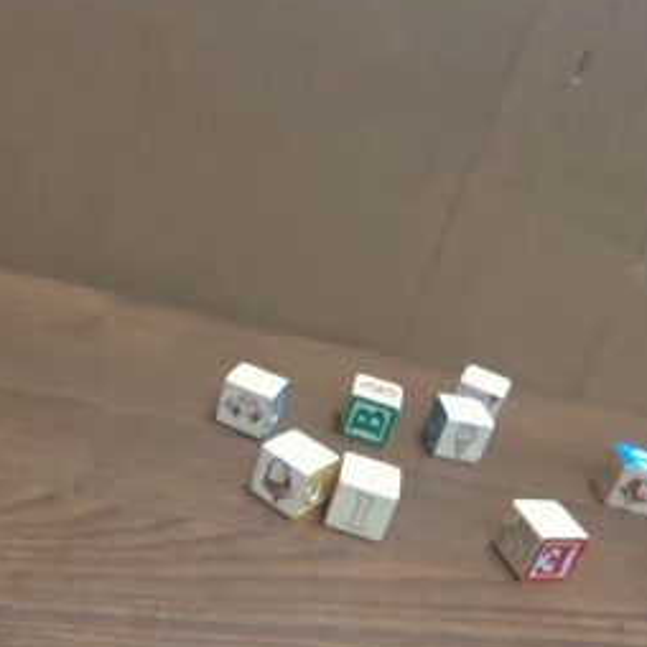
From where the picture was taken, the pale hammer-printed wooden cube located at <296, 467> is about 40.9 centimeters away.
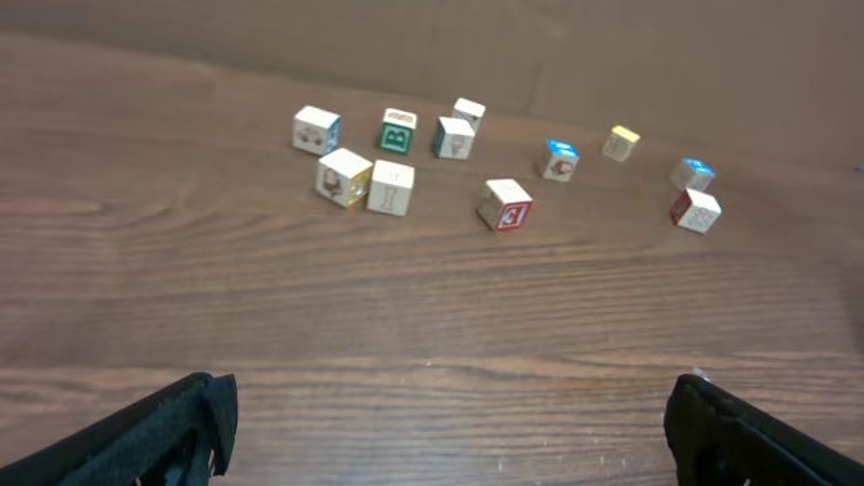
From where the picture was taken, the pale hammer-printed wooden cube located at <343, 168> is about 32.8 centimeters away.
